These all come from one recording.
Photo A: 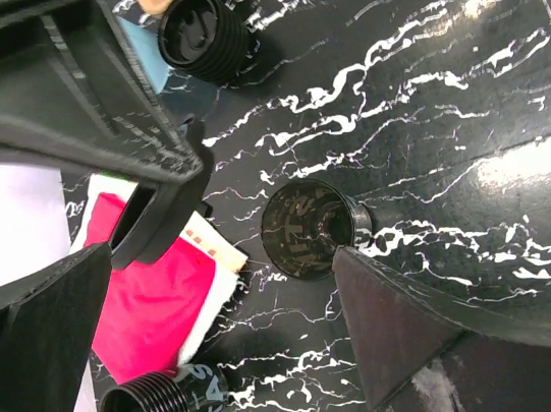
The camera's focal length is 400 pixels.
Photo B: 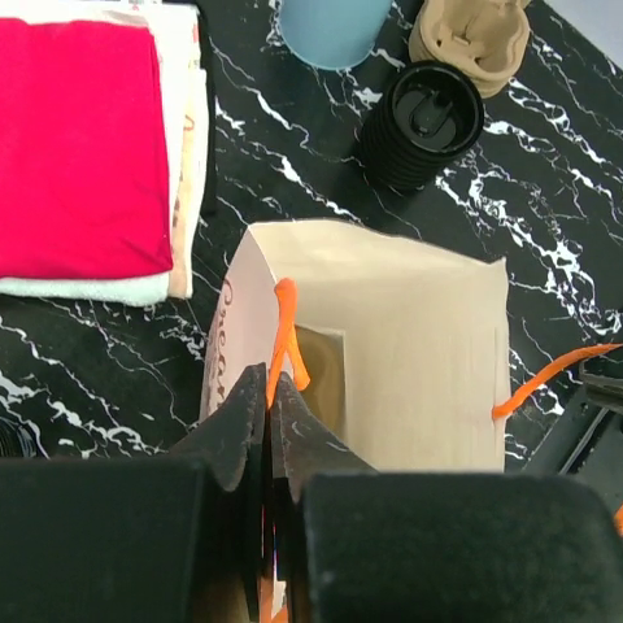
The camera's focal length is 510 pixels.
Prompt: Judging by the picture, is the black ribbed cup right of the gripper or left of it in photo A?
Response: Left.

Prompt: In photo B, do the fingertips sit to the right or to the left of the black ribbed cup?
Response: Left.

